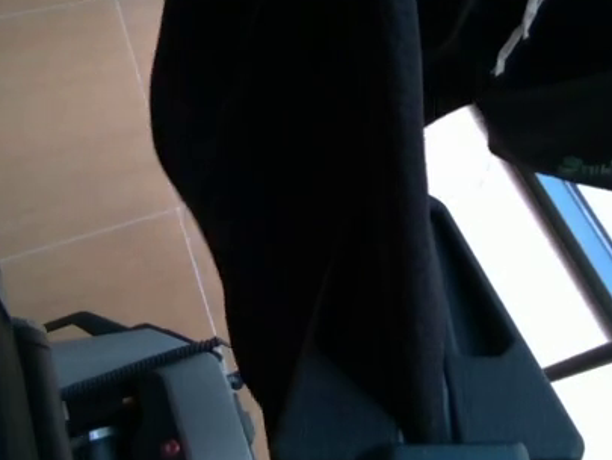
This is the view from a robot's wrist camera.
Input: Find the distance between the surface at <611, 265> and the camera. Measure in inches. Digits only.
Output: 46.4
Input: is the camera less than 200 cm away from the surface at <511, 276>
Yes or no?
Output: yes
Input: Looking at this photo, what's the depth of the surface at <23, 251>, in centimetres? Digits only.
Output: 120.5
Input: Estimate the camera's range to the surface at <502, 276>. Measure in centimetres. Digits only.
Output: 123.1
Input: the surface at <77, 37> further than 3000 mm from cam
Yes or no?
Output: no
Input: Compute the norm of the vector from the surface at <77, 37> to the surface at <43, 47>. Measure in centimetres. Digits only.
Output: 9.5
